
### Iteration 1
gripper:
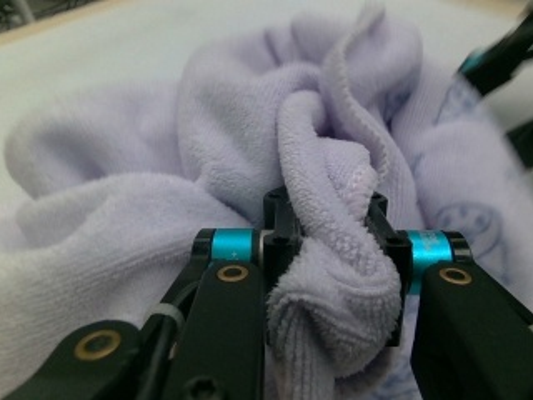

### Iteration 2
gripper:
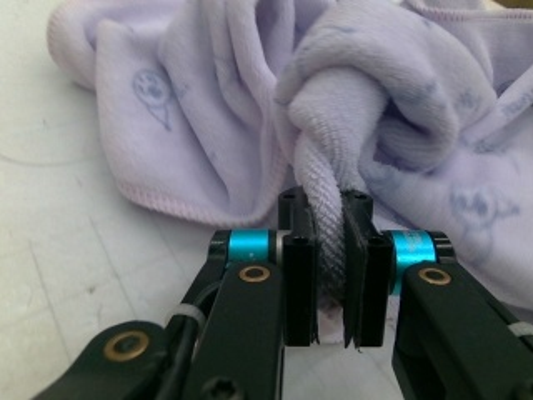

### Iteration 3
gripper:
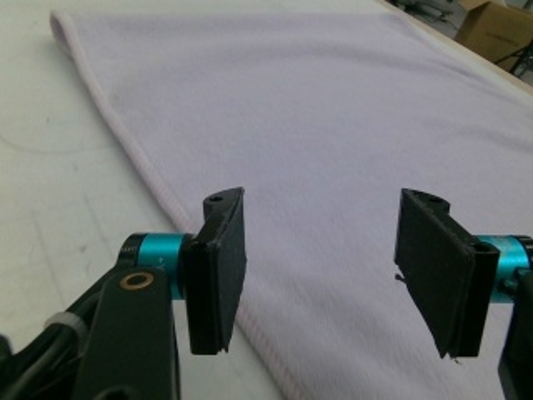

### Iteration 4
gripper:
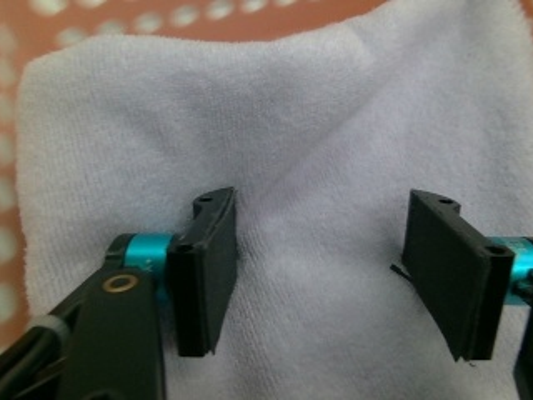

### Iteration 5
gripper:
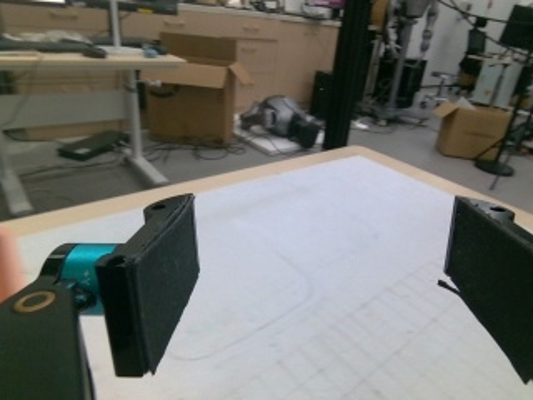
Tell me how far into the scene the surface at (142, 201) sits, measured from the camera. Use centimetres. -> about 48.1 cm
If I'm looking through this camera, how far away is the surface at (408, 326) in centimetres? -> about 30.0 cm
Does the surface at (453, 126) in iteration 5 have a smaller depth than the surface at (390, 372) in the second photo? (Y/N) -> N
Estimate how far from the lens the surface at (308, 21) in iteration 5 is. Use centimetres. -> about 311.5 cm
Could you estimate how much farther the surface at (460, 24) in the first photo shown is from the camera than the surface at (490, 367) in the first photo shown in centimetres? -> about 27.4 cm
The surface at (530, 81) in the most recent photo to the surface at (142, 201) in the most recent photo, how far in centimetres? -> about 343.5 cm
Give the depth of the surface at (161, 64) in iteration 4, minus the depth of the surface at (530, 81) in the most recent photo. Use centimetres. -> -271.7 cm
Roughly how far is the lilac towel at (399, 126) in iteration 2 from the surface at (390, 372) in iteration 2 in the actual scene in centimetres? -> about 8.2 cm
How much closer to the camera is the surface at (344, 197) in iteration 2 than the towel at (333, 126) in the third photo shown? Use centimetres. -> 15.0 cm
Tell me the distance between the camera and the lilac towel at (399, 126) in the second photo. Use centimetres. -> about 11.4 cm
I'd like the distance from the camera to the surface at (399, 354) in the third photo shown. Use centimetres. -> about 13.9 cm
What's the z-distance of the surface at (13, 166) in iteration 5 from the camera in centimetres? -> about 193.7 cm
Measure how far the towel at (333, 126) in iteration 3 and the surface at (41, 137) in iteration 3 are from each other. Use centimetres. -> about 17.0 cm
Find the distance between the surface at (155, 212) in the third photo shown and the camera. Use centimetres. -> about 16.3 cm
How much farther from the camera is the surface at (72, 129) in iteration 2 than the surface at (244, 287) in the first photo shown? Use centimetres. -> 9.4 cm
